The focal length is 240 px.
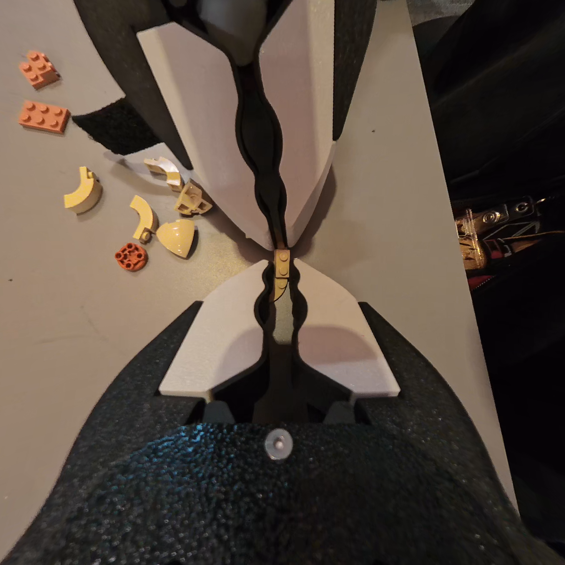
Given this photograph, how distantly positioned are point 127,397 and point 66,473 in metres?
0.016

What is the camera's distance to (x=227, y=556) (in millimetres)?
36

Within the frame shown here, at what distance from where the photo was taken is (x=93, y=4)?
0.229 ft

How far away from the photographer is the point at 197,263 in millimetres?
143

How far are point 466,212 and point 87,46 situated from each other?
0.954 feet

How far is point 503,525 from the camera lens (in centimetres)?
4.2

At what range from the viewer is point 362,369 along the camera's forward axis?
6.9 centimetres

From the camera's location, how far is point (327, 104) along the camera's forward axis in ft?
0.296

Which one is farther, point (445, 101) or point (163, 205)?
point (445, 101)

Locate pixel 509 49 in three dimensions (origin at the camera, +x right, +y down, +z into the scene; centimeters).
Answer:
(14.6, -14.9, 15.2)

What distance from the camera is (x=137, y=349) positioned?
0.132 metres

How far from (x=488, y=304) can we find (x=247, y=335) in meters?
0.178

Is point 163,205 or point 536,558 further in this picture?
point 163,205

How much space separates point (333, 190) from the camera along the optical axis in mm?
158

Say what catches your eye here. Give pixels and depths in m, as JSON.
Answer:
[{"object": "grey counter", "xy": [76, 305], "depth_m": 0.133}]

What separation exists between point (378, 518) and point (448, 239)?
0.168 m

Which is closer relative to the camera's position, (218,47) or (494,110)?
(218,47)

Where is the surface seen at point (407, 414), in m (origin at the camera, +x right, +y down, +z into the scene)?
(0.030, 0.032, 0.058)
